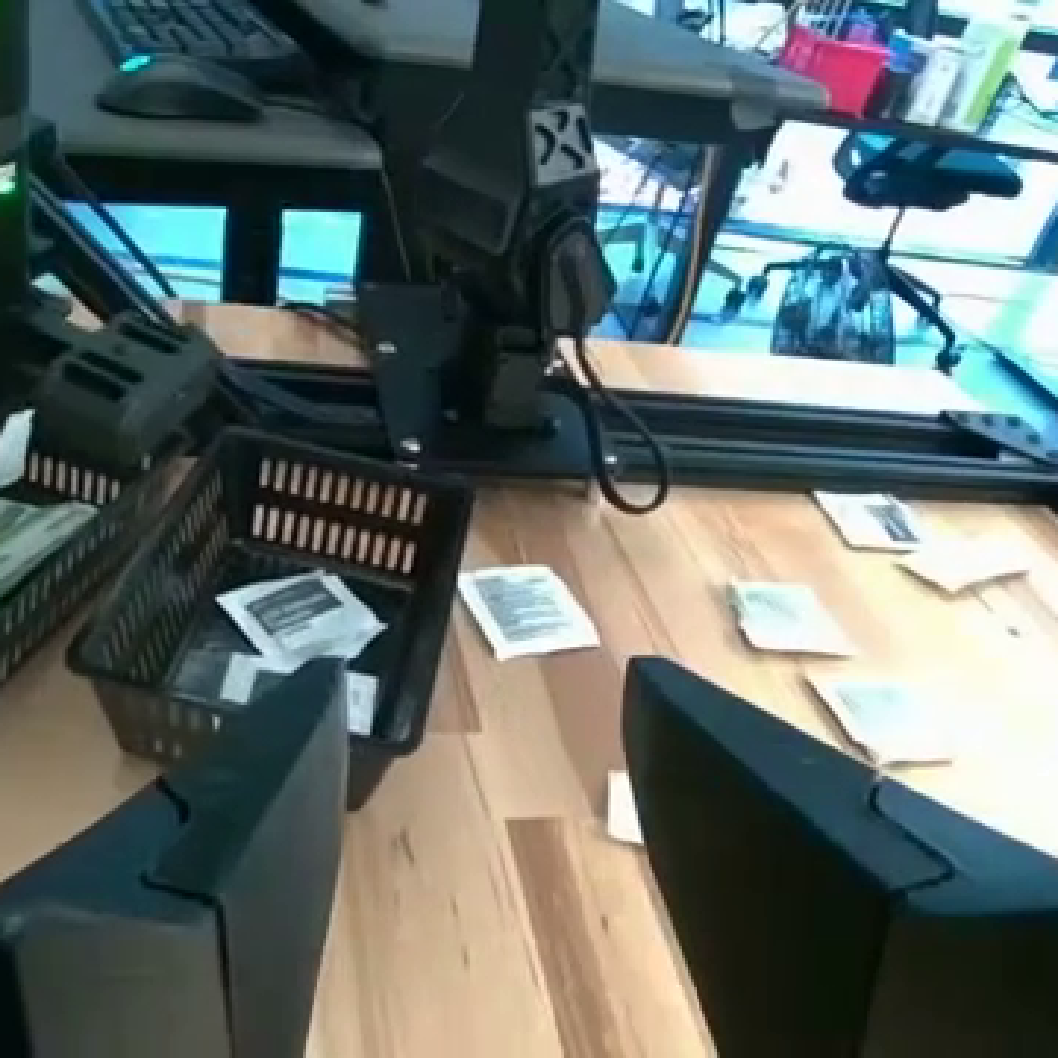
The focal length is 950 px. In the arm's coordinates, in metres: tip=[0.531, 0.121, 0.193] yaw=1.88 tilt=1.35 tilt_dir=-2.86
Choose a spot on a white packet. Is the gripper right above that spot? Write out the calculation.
White packet: pixel (524, 606)
Going straight down, the gripper lands: below the image
Gap right in the image ~ 0.062 m
Gap up in the image ~ 0.262 m
Image right, in the arm's axes = (cos(yaw), sin(yaw)) = (cos(1.88), sin(1.88)) = (-0.304, 0.953)
Image up, in the arm's axes = (-sin(yaw), cos(yaw)) = (-0.953, -0.304)
Move = gap right * image right + gap up * image up = 0.062 * (-0.304, 0.953) + 0.262 * (-0.953, -0.304) = (-0.269, -0.021) m
New position = tip + move = (0.531, 0.121) + (-0.269, -0.021) = (0.262, 0.100) m
Length of the move = sqrt((-0.269)**2 + (-0.021)**2) = 0.270 m
Lined up (within 0.02 m)? 0.270 >= 0.02, so no
